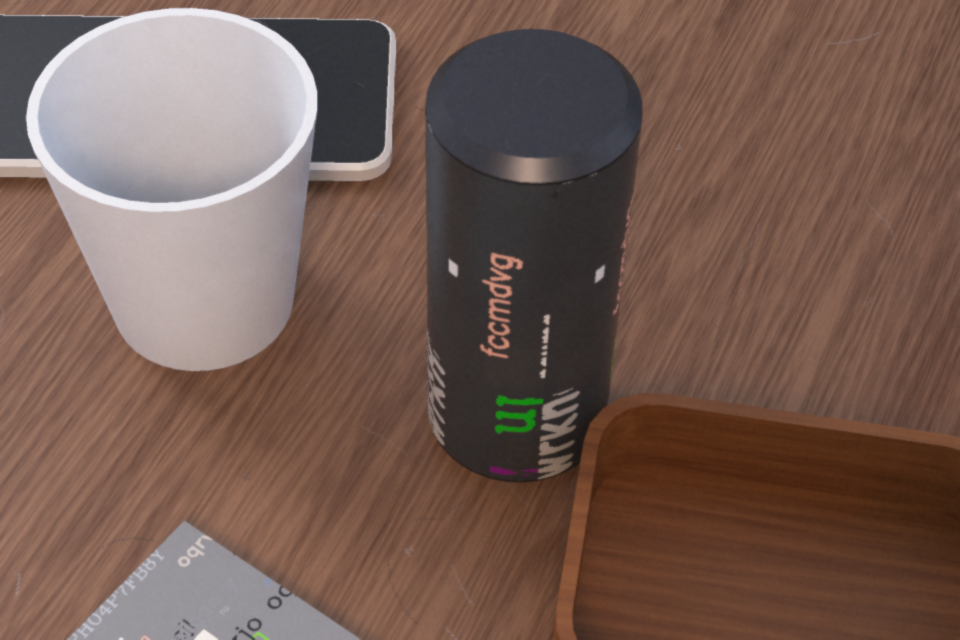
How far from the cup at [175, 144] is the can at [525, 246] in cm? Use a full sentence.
Taking depth into account, the can at [525, 246] and the cup at [175, 144] are 15.9 centimetres apart.
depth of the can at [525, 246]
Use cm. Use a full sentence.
The can at [525, 246] appears at a camera distance of 44.3 centimetres.
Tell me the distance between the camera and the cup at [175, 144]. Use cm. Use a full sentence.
The range from the camera to the cup at [175, 144] is 55.7 centimetres.
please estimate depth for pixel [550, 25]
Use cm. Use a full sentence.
From the viewpoint of this photo, pixel [550, 25] is 65.2 centimetres away.
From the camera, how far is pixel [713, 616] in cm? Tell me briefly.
Measured from the camera, pixel [713, 616] is 49.8 centimetres away.
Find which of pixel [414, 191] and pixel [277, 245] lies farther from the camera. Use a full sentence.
Depth comparison of pixel [414, 191] and pixel [277, 245]: the farther is pixel [414, 191].
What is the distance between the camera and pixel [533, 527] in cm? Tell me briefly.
Pixel [533, 527] sits 51.9 centimetres from the camera.
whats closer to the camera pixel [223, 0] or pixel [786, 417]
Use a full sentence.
Of pixel [223, 0] and pixel [786, 417], the one in front from the camera's view is pixel [786, 417].
